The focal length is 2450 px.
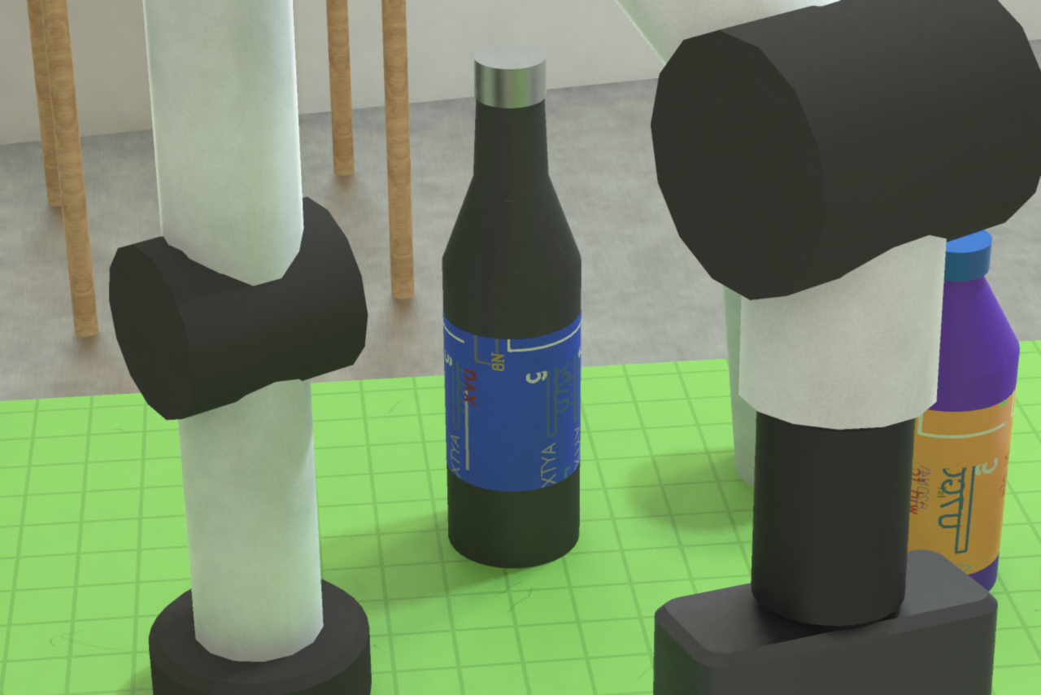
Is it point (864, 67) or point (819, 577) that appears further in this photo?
point (819, 577)

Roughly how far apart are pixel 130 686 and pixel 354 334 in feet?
0.653

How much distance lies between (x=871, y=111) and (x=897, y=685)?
0.169m

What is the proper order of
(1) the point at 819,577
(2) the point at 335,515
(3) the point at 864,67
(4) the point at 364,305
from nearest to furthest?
(3) the point at 864,67 → (1) the point at 819,577 → (4) the point at 364,305 → (2) the point at 335,515

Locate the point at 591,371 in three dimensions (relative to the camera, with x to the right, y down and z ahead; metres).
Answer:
(0.036, 0.012, 1.252)

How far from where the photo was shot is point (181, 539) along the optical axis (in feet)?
3.649

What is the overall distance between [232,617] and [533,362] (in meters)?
0.176

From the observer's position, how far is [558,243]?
103.1 centimetres

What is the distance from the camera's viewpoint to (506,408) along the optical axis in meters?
1.051

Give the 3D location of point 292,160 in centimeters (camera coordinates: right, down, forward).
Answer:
(-8.2, -6.7, 88.4)

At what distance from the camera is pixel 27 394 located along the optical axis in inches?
108.07

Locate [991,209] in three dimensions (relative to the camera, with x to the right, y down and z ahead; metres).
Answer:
(0.118, -0.035, 0.615)

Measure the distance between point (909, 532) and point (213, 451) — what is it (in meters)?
0.310

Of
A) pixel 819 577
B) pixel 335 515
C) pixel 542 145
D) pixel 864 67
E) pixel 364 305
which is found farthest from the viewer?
pixel 335 515

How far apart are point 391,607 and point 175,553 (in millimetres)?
109

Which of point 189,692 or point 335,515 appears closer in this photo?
point 189,692

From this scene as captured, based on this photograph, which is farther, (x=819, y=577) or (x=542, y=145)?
(x=542, y=145)

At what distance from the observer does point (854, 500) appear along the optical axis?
63.3 centimetres

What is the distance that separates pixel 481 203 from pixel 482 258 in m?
0.023

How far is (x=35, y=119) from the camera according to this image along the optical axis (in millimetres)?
3371

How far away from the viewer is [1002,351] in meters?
1.015

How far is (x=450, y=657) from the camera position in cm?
102.9

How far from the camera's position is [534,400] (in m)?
1.051
